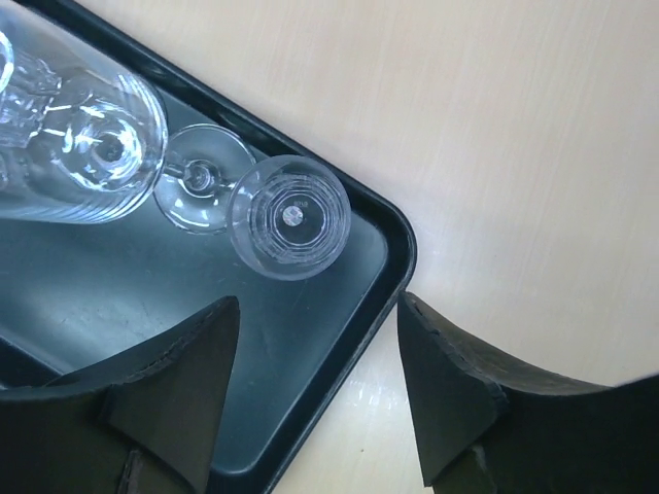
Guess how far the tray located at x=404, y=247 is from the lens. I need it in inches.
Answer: It's 10.3 inches away.
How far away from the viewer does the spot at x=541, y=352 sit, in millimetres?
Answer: Depth: 282 millimetres.
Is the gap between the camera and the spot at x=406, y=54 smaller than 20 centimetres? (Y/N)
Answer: N
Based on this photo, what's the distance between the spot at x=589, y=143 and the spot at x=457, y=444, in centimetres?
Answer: 26.7 centimetres
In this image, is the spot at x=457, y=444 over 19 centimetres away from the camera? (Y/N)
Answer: N
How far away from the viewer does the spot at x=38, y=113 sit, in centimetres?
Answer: 13.0 centimetres or so.
